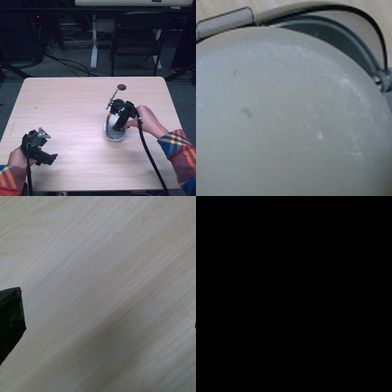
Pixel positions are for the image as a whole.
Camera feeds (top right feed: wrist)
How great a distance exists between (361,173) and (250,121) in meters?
0.028

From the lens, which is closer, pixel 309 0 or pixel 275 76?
pixel 275 76

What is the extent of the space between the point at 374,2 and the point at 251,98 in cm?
15.2

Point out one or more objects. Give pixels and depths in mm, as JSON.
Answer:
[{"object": "white ball", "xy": [264, 160], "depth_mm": 73}]

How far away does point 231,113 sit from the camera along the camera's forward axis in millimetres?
72

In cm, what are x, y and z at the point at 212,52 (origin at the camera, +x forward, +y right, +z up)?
(7.4, -1.8, 1.0)

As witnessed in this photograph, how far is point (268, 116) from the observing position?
73 millimetres

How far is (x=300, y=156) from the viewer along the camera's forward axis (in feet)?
0.244

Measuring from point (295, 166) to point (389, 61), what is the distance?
0.147m

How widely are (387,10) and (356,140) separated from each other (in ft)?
0.479

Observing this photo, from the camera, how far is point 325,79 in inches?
3.04

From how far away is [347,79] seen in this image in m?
0.079

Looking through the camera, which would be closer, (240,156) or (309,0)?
(240,156)

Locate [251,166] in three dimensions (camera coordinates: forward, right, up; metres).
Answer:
(0.072, -0.009, -0.015)

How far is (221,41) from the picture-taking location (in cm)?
7.7

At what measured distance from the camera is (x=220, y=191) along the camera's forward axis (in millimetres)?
72

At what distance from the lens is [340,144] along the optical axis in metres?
0.077
